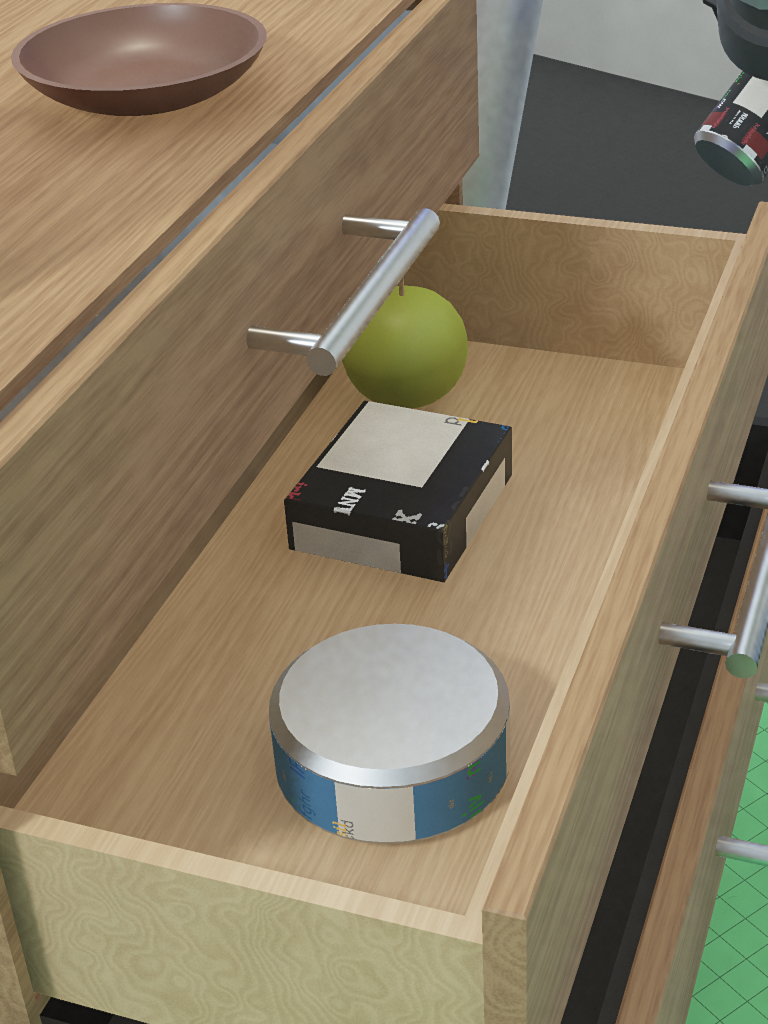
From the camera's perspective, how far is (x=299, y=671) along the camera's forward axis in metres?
0.59

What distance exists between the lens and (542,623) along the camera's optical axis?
66.2 cm

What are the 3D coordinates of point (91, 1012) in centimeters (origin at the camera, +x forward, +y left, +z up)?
(61.6, 10.9, -18.7)

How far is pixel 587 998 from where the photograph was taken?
631 millimetres

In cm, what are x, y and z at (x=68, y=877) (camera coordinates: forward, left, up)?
(48.5, 9.3, -10.8)

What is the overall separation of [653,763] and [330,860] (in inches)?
8.66

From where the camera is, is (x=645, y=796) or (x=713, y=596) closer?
(x=645, y=796)

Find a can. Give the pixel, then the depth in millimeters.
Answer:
(390,733), 562 millimeters

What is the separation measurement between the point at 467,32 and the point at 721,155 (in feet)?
1.14

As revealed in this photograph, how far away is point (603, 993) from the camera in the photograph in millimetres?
632

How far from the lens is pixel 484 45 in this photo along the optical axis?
0.87 m

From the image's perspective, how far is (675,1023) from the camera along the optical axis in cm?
58.0

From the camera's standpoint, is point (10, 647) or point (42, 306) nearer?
point (10, 647)

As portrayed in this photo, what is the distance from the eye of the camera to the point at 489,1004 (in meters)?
0.45

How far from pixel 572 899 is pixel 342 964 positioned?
2.89 inches

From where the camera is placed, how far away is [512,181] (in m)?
3.38

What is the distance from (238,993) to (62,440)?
0.17m

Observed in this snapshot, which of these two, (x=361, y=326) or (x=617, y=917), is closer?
(x=361, y=326)
